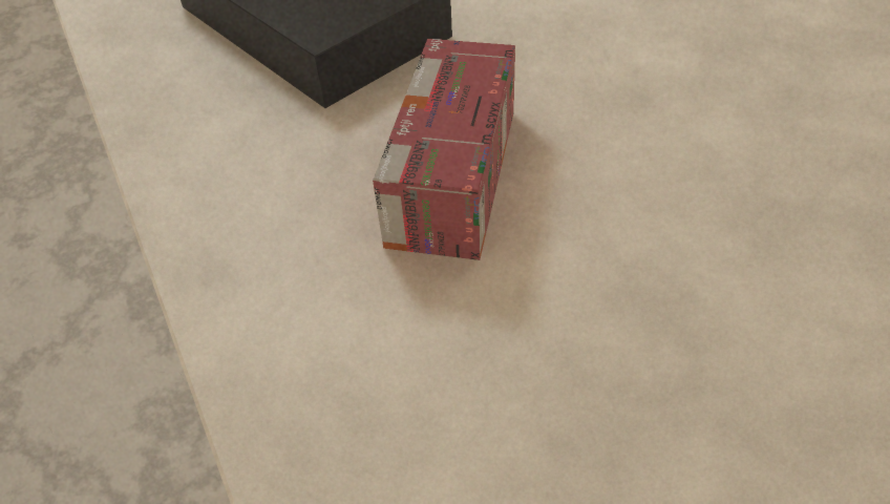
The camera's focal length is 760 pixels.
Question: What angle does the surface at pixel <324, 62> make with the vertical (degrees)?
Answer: 0

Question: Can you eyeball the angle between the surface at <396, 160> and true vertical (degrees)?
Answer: 90

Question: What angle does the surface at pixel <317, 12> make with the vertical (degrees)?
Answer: 90

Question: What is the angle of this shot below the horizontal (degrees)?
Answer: 48

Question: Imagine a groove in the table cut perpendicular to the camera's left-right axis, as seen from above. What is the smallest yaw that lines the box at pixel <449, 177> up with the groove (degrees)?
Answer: 14

